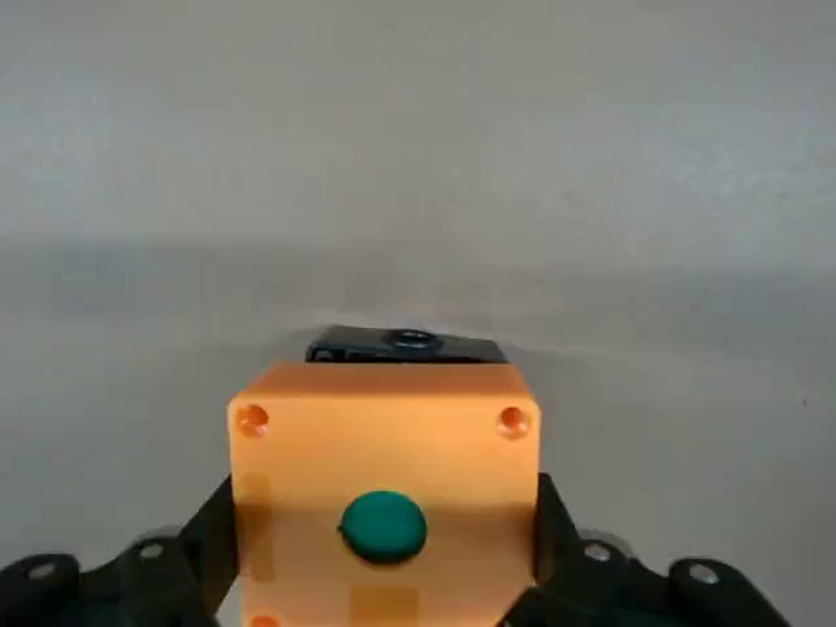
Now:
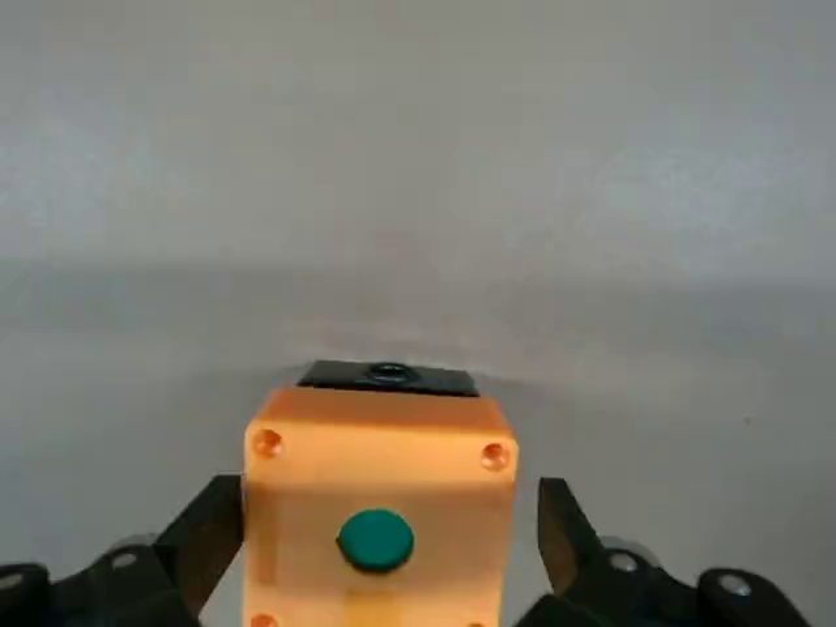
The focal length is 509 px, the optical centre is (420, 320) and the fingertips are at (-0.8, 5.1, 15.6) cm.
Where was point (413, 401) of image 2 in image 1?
[425, 370]
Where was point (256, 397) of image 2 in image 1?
[257, 370]
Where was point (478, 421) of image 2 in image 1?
[496, 386]
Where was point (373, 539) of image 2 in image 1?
[380, 526]
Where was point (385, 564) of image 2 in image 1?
[395, 555]
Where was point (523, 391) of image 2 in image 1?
[555, 363]
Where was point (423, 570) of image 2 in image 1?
[439, 560]
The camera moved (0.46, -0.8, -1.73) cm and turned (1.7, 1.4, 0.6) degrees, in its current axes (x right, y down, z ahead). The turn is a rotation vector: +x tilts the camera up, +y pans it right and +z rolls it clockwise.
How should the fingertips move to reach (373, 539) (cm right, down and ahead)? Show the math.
In image 1: (380, 526)
Lens distortion: small
Without the rotation = (380, 526) rotated by (-1.7, -1.4, -0.6) degrees = (369, 545)
Shift in y = 545 − 539 = 6 px, too small to triangulate
Depth by eye ≈ 13.6 cm
Right of the camera = (x − centre x) × depth / focal length = (373 − 420) × 13.6 / 509 = -1.3 cm
Down from the camera = (y − centre y) × depth / focal length = (539 − 320) × 13.6 / 509 = 5.9 cm
Offset = (right, down, depth) − fingertips = (-1.3, 5.9, 13.6) − (-0.8, 5.1, 15.6) = (-0.5, 0.8, -2.0) cm
Between the fingers? yes
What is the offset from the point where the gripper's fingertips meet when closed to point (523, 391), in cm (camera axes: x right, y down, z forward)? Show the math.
In image 1: (555, 363)
Lens distortion: small
Without the rotation = (555, 363) rotated by (-1.7, -1.4, -0.6) degrees = (543, 377)
Shift in x = 543 − 523 = 20 px
Pixels from centre = 543 − 420 = 123 px
Depth = (focal length × move right − pixels from centre × move ahead) / shift = (509 × 0.46 − 123 × (-1.73)) / 20 = (234.14 − (-212.79)) / 20 = 446.93 / 20 = 22.3 cm
Right of the camera = (x − centre x) × depth / focal length = (523 − 420) × 22.3 / 509 = 4.5 cm
Down from the camera = (y − centre y) × depth / focal length = (391 − 320) × 22.3 / 509 = 3.1 cm
Offset = (right, down, depth) − fingertips = (4.5, 3.1, 22.3) − (-0.8, 5.1, 15.6) = (5.3, -2.0, 6.7) cm
Between the fingers? no
